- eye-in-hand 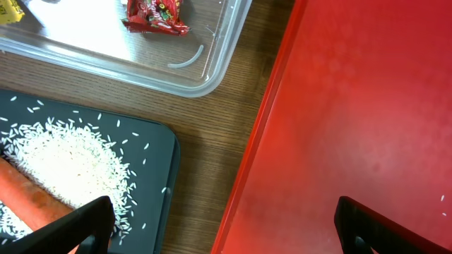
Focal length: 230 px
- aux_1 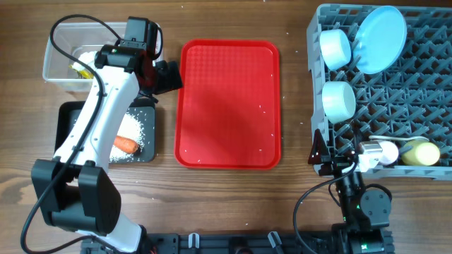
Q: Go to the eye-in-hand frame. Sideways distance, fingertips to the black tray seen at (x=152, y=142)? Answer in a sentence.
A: The left-right offset of the black tray seen at (x=152, y=142) with respect to the end effector is 7.3 cm left.
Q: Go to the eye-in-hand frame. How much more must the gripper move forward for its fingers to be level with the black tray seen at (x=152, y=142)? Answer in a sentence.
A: Ignoring sideways offset, the black tray seen at (x=152, y=142) is ahead of the fingertips along the gripper's pointing direction by 12.6 cm.
